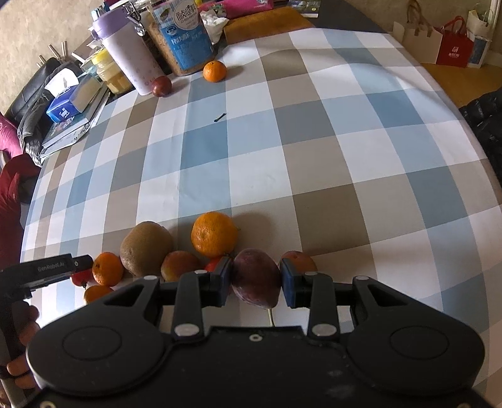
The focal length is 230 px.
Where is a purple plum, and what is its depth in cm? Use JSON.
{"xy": [256, 278], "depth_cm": 12.7}
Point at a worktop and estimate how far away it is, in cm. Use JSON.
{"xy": [314, 151], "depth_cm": 25.2}
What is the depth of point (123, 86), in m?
0.41
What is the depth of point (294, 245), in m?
0.22
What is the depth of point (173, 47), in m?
0.31
